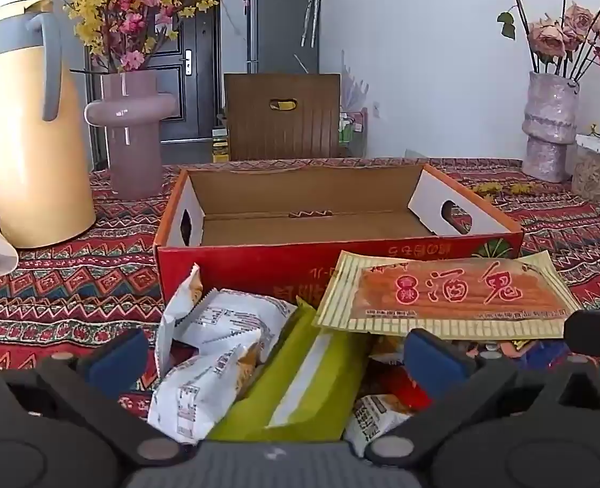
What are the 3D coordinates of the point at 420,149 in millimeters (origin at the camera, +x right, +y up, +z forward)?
(526, 405, 1647)

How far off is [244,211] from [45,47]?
0.32 metres

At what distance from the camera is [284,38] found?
2891 mm

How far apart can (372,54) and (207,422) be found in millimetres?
2188

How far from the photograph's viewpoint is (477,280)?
241 mm

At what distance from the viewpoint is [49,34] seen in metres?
0.32

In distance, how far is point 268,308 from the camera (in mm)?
260

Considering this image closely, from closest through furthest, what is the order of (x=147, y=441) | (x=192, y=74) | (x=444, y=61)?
(x=147, y=441) → (x=444, y=61) → (x=192, y=74)

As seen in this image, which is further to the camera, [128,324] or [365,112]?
[365,112]

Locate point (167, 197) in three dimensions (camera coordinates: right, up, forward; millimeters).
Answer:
(-205, 72, 595)

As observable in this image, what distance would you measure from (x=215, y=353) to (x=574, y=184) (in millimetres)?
788

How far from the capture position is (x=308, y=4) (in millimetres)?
2783

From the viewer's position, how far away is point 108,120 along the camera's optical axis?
0.52 metres

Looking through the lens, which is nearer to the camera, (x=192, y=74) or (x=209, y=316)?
(x=209, y=316)

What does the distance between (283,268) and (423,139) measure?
58.92 inches

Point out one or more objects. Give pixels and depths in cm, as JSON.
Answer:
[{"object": "orange snack packet", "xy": [442, 295], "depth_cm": 23.7}, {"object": "empty red cardboard box", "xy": [335, 225], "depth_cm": 50.4}, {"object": "yellow jug", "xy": [35, 143], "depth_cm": 37.4}, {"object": "pink vase", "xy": [132, 127], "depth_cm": 54.3}, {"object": "heaped foil-and-paper snack packets", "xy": [239, 359], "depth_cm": 20.8}]

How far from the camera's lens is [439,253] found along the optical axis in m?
0.32

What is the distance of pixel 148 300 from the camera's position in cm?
34.2
